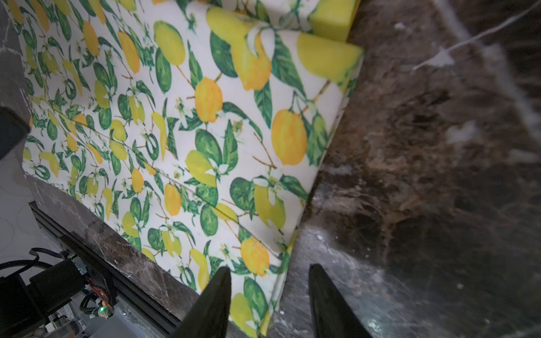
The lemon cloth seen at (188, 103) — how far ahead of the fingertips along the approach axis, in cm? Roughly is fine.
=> 6 centimeters from the fingertips.
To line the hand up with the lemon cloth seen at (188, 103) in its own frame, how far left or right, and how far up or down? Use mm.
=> The gripper should go 50 millimeters to the left and 69 millimeters up.
